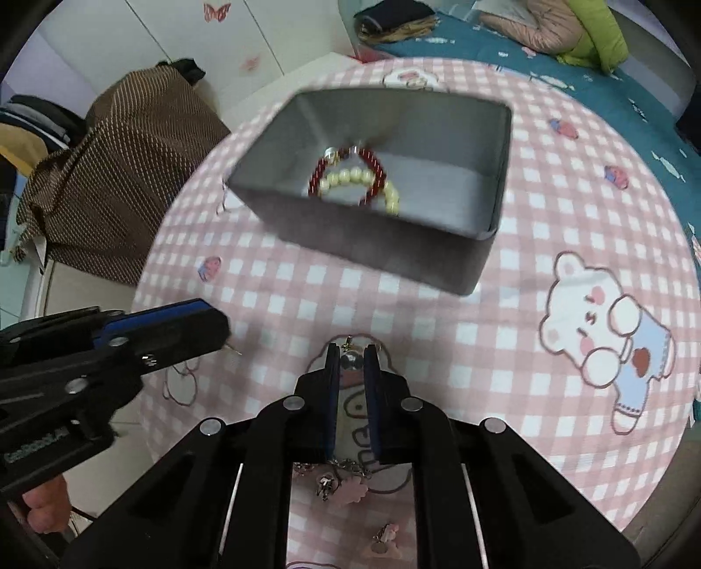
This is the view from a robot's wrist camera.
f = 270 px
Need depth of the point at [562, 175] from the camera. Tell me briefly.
Somewhere near 0.146 m.

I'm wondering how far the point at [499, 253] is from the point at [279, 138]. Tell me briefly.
About 0.160 m, straight-line.

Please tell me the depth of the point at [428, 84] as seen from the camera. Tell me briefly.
The depth is 0.216 m.

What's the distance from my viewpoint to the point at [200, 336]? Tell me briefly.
Roughly 0.092 m from the viewpoint.

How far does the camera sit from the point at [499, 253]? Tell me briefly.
0.145 m, roughly.

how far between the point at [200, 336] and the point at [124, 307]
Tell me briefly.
Somewhere around 0.878 m.

